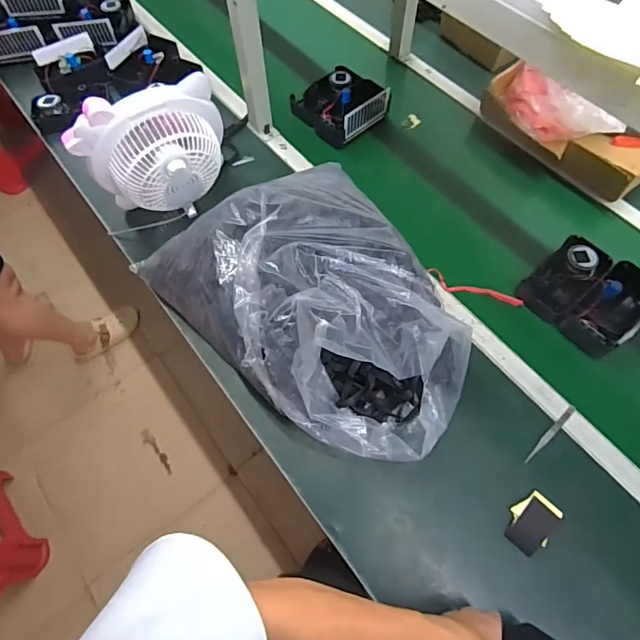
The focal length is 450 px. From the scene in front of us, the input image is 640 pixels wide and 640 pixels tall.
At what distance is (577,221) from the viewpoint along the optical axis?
98.7cm

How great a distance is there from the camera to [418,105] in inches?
45.98

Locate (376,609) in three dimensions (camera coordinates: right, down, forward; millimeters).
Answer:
(57, 291, 465)

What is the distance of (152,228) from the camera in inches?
36.96

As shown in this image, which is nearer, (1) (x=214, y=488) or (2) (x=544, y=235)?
(2) (x=544, y=235)

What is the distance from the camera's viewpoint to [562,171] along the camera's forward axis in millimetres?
973

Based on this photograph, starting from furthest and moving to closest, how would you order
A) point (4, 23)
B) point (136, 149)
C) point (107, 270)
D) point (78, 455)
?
1. point (107, 270)
2. point (78, 455)
3. point (4, 23)
4. point (136, 149)

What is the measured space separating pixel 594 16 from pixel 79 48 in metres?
1.137

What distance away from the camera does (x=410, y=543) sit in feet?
2.237

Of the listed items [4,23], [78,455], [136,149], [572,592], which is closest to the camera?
[572,592]

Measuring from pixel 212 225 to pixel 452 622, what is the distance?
658mm

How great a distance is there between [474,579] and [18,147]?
6.812 feet

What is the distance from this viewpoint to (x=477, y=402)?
2.532 feet

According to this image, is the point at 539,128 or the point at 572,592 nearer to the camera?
the point at 572,592

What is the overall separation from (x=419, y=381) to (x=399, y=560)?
26.9 centimetres

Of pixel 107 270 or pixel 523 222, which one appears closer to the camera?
pixel 523 222

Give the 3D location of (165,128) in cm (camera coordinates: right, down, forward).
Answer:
(-27.2, -33.9, 79.3)

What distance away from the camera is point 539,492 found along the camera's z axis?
0.700 metres

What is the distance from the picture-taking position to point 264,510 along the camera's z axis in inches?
55.18

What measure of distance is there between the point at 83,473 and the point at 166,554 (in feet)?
4.519

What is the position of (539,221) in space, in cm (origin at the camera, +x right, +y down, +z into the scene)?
(50.7, -22.8, 104.7)

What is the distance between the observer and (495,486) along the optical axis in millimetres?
719

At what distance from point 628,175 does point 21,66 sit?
145.6cm
